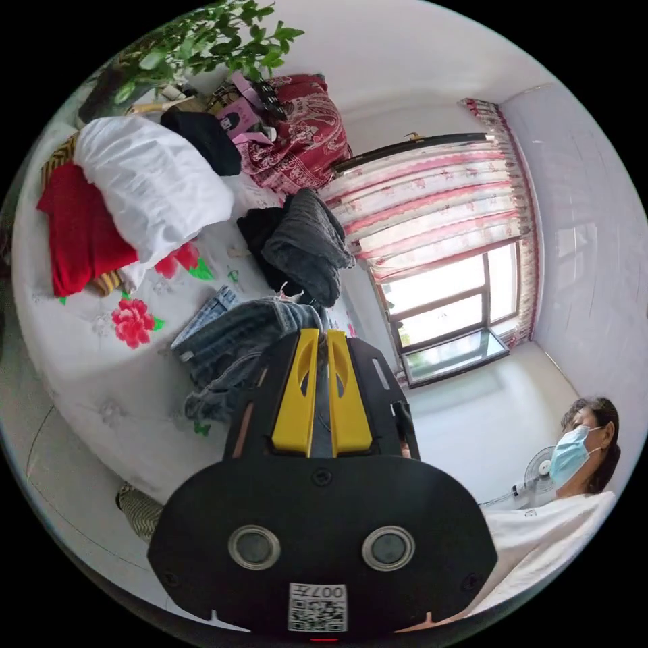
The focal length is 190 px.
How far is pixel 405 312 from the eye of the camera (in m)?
2.303

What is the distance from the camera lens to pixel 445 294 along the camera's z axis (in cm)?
206.7

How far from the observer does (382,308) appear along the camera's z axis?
204.2 centimetres

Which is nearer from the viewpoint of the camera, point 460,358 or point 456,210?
point 456,210

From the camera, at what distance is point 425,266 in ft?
5.735

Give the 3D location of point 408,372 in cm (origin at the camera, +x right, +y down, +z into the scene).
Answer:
(106.8, 55.1, 231.3)

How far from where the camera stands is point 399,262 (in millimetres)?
1768

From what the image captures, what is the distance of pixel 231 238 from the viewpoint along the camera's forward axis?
49.2cm

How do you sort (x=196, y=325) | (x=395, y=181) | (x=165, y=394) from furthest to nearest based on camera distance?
(x=395, y=181) → (x=196, y=325) → (x=165, y=394)

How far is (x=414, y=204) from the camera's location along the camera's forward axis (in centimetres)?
132.2

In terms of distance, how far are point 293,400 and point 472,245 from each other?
229.5 cm

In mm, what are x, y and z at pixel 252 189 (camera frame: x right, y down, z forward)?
(-340, -652, 705)

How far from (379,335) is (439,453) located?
4.996ft

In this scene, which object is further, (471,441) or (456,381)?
(456,381)

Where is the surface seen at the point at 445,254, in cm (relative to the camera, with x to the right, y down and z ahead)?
(123.0, -76.9, 164.0)

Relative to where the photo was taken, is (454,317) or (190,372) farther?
(454,317)

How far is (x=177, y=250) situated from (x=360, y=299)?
1841 millimetres

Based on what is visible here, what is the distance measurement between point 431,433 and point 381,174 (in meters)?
2.617

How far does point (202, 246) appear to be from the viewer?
371 millimetres

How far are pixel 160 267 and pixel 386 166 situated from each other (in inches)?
66.62

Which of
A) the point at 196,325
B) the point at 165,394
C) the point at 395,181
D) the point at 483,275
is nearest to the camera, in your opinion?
the point at 165,394

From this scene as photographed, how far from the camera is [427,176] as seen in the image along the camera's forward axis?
1.152 meters

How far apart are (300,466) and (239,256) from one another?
0.584 metres
